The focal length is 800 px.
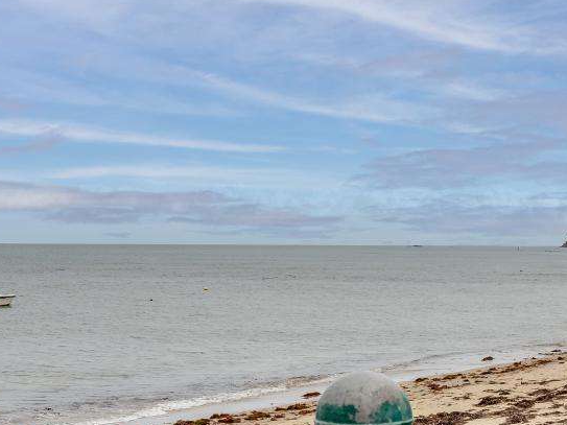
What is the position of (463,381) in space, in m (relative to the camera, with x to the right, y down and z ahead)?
(5.20, 4.92, 22.60)

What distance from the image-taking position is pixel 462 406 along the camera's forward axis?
58.2 ft

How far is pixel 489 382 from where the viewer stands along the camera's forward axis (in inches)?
846

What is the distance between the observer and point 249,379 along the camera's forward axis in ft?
87.9

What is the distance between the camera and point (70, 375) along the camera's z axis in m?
28.3

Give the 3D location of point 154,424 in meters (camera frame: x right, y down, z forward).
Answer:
(-2.99, 5.01, 19.30)

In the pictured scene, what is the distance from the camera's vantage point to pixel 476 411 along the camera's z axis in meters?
16.7

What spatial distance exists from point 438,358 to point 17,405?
49.7 ft

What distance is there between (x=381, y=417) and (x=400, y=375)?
23284 millimetres

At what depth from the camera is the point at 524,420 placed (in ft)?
49.8

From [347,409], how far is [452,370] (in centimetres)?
2422

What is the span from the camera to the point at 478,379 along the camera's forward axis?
73.8 ft

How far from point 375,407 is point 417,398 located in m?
16.9

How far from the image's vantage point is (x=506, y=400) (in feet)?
59.1

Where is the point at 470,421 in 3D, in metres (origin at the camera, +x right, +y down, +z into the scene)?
(3.77, 4.23, 15.69)

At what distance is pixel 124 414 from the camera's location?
21252 mm
